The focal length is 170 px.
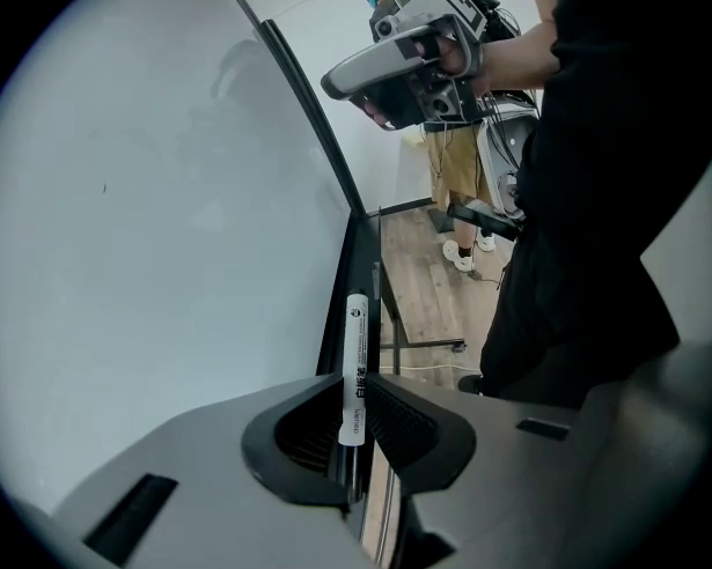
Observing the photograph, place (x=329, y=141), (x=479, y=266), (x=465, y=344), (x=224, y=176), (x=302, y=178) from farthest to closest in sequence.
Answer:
1. (x=479, y=266)
2. (x=465, y=344)
3. (x=329, y=141)
4. (x=302, y=178)
5. (x=224, y=176)

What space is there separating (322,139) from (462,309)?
103.6 centimetres

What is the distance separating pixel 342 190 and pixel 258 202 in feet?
0.61

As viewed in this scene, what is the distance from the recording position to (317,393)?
83 mm

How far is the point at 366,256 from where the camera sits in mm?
212

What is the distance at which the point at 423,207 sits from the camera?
1.58m

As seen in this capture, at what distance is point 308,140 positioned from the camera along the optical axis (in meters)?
0.18

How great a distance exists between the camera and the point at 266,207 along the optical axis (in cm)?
11.4

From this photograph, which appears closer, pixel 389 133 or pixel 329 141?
pixel 329 141

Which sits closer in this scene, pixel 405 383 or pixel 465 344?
pixel 405 383

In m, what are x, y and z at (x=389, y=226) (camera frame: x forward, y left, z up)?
(1.594, -0.317, 0.552)

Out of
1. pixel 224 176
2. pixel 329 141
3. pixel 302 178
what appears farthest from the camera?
pixel 329 141

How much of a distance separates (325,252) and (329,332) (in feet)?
0.28

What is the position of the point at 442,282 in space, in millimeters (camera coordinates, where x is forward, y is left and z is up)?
(1067, -561, 13)

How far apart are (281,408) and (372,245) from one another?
19.6cm

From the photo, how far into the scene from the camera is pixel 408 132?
1122 mm

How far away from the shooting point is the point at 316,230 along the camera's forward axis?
0.574ft

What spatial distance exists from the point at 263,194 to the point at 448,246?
128.4cm

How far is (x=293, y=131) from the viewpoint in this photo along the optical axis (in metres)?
0.15

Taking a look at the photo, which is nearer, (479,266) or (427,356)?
(427,356)

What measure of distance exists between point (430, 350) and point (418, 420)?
914mm

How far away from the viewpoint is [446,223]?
1.26 metres

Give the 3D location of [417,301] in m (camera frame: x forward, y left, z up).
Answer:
(1.058, -0.383, -0.104)
